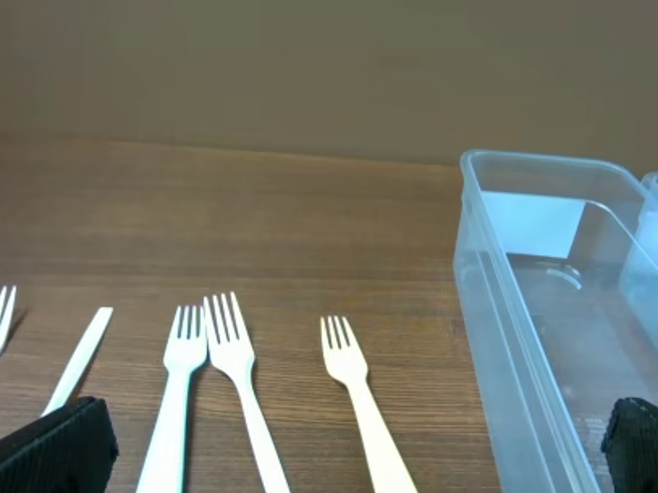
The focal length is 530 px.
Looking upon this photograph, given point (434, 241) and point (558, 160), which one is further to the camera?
point (434, 241)

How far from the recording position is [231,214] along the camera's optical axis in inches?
19.63

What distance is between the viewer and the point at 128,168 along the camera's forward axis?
0.565 metres

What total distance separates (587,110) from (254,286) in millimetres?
432

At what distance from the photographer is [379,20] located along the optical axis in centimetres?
53.6

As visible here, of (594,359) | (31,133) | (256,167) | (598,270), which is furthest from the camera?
(31,133)

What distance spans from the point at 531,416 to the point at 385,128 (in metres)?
0.436

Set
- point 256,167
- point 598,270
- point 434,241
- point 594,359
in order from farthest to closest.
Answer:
point 256,167, point 434,241, point 598,270, point 594,359

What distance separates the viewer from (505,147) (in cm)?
60.7

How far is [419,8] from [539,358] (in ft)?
1.397

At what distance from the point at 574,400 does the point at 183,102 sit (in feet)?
1.621

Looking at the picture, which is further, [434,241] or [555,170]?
[434,241]

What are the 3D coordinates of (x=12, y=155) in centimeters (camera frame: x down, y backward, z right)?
(-9.7, -57.7, -33.6)

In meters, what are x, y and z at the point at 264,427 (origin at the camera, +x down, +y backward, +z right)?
(0.102, -0.299, -0.036)

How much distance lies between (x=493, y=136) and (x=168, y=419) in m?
0.469

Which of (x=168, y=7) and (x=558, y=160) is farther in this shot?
(x=168, y=7)

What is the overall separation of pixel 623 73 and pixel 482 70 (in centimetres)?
15.6

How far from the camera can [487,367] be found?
30.2cm

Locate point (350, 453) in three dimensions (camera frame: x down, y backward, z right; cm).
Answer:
(11.3, -28.8, 1.2)

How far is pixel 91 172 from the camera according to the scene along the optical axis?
21.94 inches

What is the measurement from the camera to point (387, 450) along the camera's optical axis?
28.8 cm

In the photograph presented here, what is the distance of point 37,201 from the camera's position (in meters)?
0.501

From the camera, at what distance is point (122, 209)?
49.7 cm
